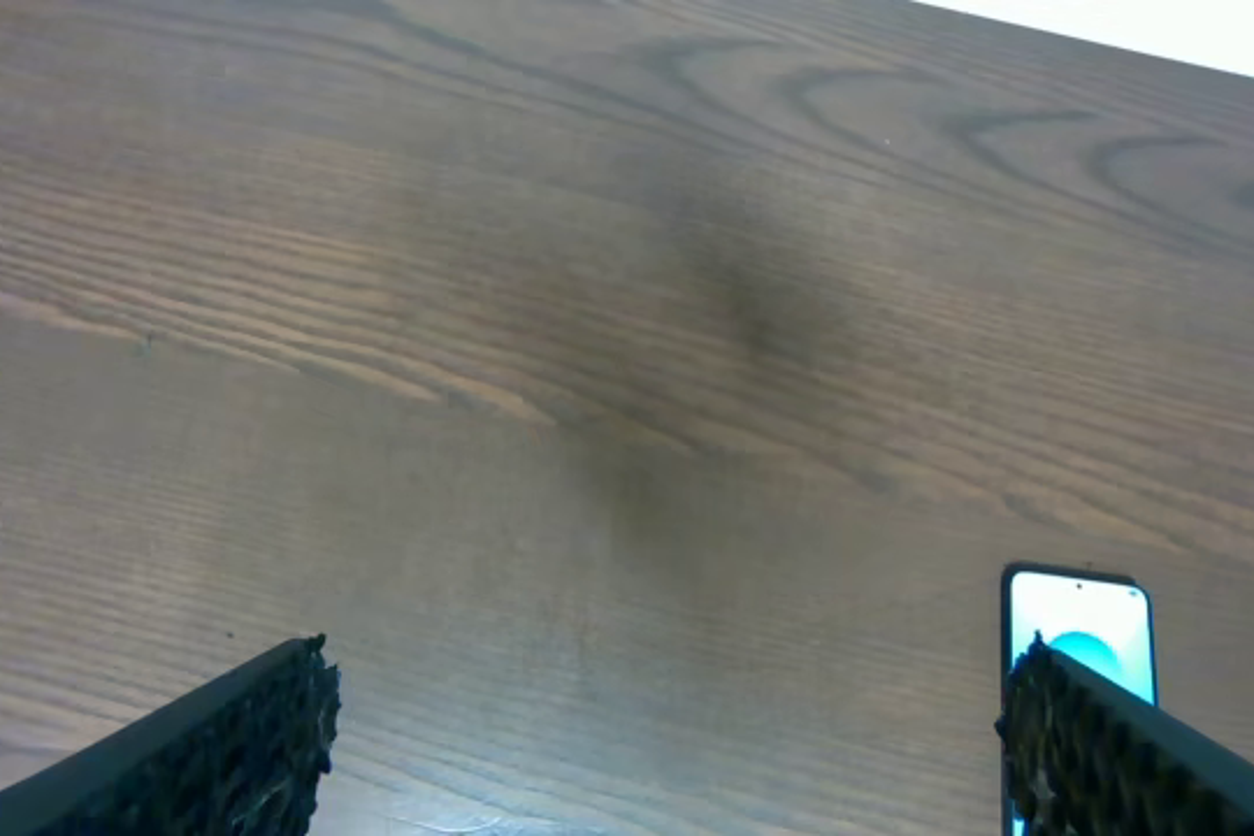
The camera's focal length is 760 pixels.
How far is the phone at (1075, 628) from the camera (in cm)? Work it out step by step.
Real span: about 7.7 cm
Opposite edges: (1001, 617), (1152, 641)
Span in the image = sqrt((1152 - 1001)^2 + (641 - 617)^2) = 153 px
Depth = focal length * real span / span in the image = 760 * 7.7 / 153 = 38.2 cm
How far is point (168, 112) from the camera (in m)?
0.43
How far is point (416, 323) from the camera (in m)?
0.40
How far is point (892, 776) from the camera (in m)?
0.35
